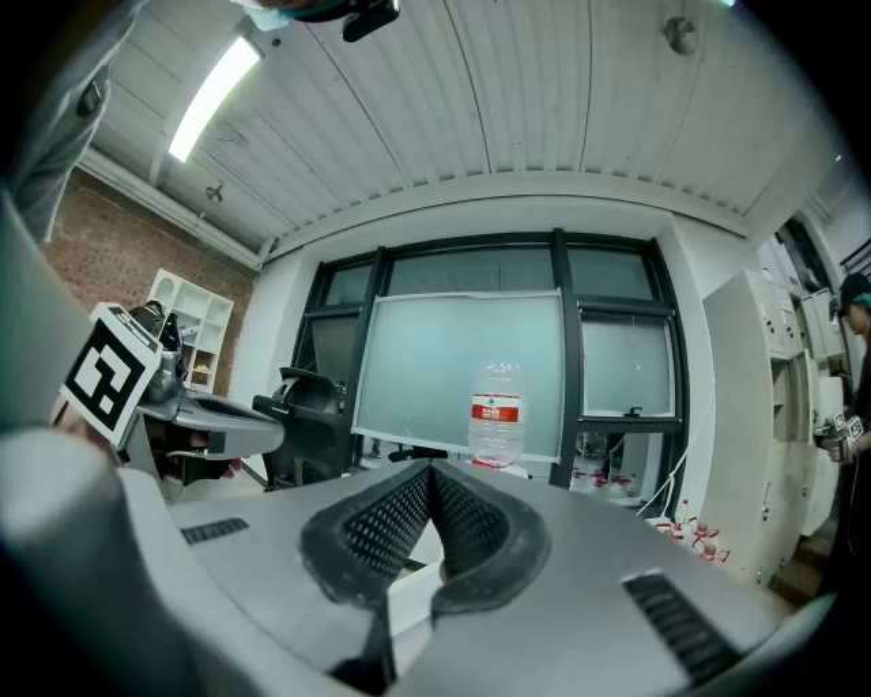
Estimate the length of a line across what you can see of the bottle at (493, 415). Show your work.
Physical size ~ 21.0 cm
Edge pixels: (471, 414), (525, 417)
Size in pixels = sqrt((525 - 471)**2 + (417 - 414)**2) = 54 px
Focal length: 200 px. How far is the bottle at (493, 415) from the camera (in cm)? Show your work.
Depth = focal length * physical size / size in pixels = 200 * 21.0 / 54 = 77.8 cm
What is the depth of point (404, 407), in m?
1.535
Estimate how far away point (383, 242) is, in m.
1.826
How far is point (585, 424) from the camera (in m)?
1.079
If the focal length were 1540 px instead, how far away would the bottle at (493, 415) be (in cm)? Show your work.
Depth = focal length * physical size / size in pixels = 1540 * 21.0 / 54 = 598.9 cm
